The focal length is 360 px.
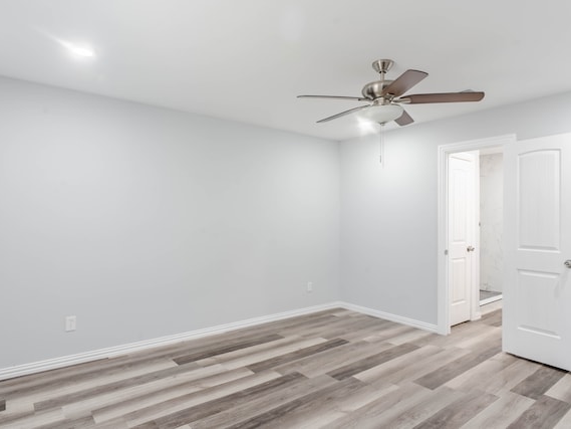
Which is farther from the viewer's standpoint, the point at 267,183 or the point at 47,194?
the point at 267,183

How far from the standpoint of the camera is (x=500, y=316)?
5.02m

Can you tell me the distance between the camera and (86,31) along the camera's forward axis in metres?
2.30

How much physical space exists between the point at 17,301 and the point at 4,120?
154 cm

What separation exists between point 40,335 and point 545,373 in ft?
14.6

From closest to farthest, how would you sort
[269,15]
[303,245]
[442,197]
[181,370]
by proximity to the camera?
1. [269,15]
2. [181,370]
3. [442,197]
4. [303,245]

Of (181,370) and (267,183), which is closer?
(181,370)

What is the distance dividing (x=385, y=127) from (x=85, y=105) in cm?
339

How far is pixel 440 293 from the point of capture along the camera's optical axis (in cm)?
424

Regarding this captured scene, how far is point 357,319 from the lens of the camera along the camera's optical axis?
4.79 metres

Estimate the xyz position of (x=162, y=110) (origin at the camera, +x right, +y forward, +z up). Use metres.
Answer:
(-1.32, 3.86, 1.12)

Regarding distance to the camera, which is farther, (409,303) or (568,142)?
(409,303)

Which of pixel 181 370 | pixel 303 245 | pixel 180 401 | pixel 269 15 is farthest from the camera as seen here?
pixel 303 245

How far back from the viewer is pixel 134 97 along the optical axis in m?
3.56

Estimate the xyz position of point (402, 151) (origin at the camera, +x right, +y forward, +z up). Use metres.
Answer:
(1.53, 4.68, 0.82)

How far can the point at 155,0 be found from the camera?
1959mm

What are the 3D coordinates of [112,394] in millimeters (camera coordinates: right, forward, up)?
(-1328, 2766, -1381)

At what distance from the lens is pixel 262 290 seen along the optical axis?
466 cm

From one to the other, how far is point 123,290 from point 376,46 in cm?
315

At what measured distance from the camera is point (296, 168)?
5.05m

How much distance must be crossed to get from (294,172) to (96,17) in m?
3.20

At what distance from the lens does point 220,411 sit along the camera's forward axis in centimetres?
253

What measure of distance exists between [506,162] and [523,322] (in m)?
1.58
